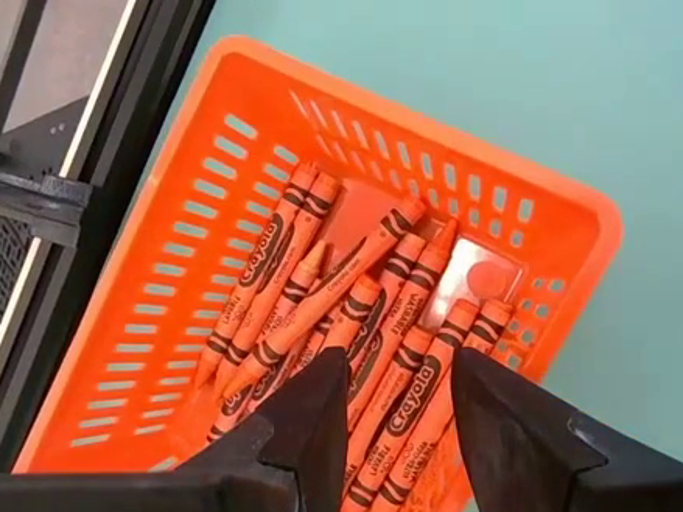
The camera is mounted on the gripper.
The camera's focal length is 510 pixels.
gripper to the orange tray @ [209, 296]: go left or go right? left
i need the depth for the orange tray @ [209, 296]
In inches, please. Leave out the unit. 6.6
